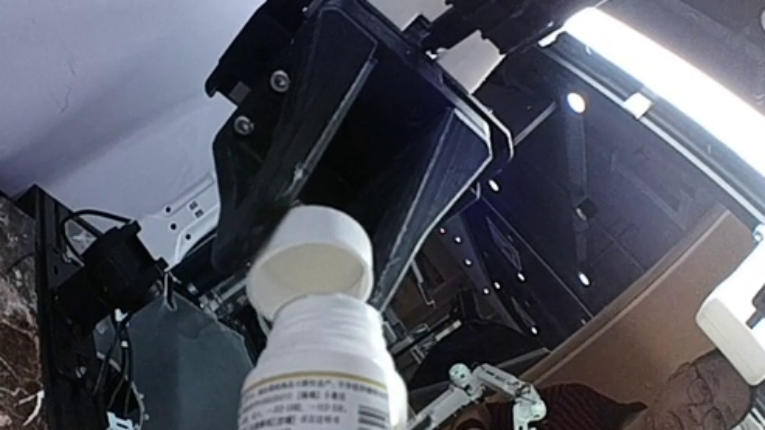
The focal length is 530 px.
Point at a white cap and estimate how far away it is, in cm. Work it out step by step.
Pixel: (320, 252)
Opposite edges: (250, 272), (371, 244)
Span in pixels = √((371 - 250)² + (272 - 244)²) = 124 px
Physical span ≈ 2.9 cm
Distance from the camera = focal length · physical span / span in pixels = 530 · 2.9 / 124 = 12.4 cm
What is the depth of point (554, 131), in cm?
418.2
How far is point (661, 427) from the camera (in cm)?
79.3
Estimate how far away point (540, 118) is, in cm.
76.3
